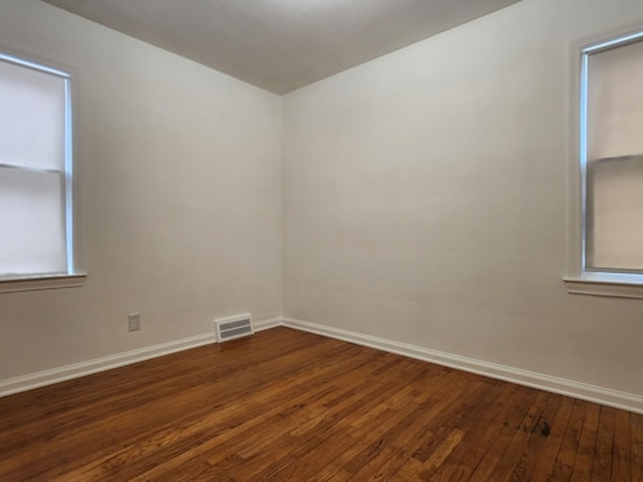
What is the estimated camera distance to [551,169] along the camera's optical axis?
2.46 meters

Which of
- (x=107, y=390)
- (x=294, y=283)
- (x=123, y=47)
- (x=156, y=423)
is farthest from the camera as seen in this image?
(x=294, y=283)

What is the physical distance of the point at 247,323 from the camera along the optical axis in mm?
3768

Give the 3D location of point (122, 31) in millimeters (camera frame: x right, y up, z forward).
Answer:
(-1592, 1674, 2815)

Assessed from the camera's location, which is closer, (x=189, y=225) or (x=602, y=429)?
(x=602, y=429)

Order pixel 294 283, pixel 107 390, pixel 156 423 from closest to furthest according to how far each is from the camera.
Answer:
pixel 156 423, pixel 107 390, pixel 294 283

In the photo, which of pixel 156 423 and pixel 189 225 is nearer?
pixel 156 423

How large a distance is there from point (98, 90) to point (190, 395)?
2.37 m

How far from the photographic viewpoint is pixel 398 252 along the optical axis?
3.24 metres

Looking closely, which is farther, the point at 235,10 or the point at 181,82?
the point at 181,82

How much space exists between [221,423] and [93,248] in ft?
5.55

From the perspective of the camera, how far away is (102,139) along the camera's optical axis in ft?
8.95

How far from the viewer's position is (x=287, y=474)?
158cm

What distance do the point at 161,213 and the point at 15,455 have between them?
1.92 meters

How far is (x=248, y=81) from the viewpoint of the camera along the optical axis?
3.76m

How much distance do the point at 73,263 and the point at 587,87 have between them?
12.3 ft

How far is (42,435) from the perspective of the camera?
184 centimetres

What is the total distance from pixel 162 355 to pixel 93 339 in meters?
0.59

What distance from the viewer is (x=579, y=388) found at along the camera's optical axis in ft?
7.78

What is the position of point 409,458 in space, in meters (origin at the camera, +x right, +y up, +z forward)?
(0.41, -1.03, 1.72)

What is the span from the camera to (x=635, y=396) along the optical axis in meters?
2.21

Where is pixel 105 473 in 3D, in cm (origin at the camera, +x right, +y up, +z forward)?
(-96, -103, 156)

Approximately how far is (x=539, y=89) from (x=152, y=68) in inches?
119
